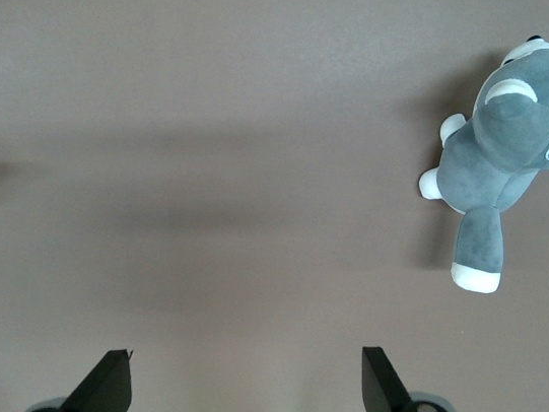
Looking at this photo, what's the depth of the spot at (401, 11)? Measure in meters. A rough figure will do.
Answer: Roughly 0.47 metres from the viewpoint.
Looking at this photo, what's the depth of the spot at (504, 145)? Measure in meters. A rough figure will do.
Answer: Roughly 0.38 metres from the viewpoint.
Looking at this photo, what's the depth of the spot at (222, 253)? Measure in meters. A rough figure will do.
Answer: Roughly 0.56 metres from the viewpoint.
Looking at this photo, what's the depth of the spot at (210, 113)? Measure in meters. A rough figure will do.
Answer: Roughly 0.50 metres from the viewpoint.
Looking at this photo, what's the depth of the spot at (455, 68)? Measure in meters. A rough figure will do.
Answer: Roughly 0.48 metres from the viewpoint.
